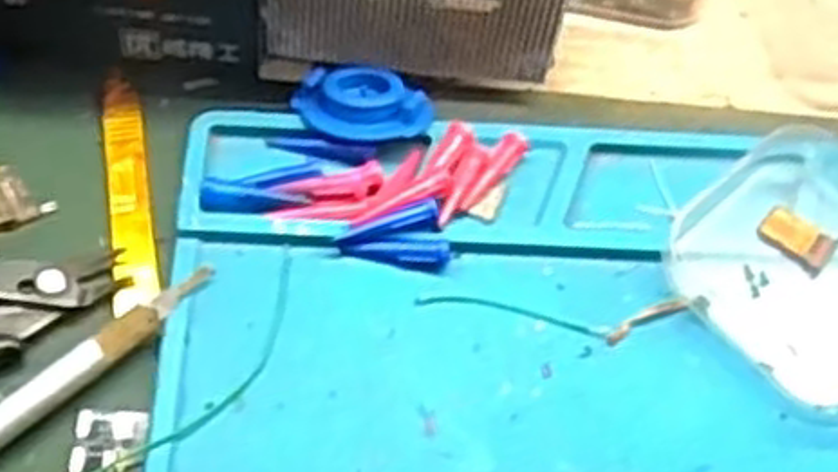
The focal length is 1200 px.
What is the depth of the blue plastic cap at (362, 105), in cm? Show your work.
Edges: (290, 106), (433, 106)
Real size ≈ 3.9 cm
Apparent size = 433 − 290 = 143 px
Depth = focal length × real size / apparent size = 1200 × 3.9 / 143 = 32.7 cm
